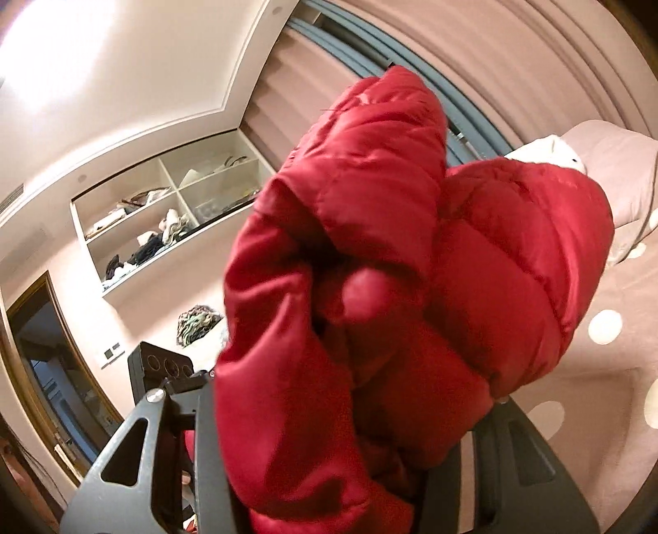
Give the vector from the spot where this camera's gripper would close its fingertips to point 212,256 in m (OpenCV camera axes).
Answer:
(-0.888, -0.134, 1.653)

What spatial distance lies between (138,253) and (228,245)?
0.720 metres

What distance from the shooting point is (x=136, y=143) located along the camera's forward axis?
123.4 centimetres

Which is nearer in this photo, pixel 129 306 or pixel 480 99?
pixel 480 99

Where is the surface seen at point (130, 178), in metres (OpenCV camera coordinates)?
(-1.555, -0.711, 1.427)

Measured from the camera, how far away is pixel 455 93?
91.4 cm

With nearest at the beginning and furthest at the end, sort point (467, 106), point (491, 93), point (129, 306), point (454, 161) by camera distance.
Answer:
point (491, 93) → point (467, 106) → point (454, 161) → point (129, 306)

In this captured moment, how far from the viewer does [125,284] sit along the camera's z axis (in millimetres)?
1268

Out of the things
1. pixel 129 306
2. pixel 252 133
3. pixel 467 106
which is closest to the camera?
pixel 467 106

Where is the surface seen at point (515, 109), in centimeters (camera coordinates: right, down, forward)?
(87.6, -75.2, 76.1)

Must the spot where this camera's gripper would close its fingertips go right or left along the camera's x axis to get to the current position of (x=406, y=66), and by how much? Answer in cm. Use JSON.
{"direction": "right", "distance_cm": 41.2}

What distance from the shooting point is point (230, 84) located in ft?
4.745

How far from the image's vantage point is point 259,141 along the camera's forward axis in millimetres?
2019

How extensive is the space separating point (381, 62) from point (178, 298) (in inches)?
81.10

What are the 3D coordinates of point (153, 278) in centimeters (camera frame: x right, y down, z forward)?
(-125.9, 6.7, 149.1)

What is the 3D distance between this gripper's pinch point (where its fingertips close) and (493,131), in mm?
1321

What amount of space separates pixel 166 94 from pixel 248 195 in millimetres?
1061

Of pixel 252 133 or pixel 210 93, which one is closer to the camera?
pixel 210 93

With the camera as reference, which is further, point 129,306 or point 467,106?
point 129,306

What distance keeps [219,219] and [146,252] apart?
1.952ft

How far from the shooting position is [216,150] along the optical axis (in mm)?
1951

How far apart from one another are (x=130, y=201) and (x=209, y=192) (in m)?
0.658

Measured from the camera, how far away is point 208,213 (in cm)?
169.2

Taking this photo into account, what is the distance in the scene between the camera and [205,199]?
179.9 centimetres

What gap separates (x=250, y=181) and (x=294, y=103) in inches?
30.46

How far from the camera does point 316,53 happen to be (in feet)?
4.025

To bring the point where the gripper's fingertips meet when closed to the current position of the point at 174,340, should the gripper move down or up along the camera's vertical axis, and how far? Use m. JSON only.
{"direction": "down", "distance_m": 0.456}
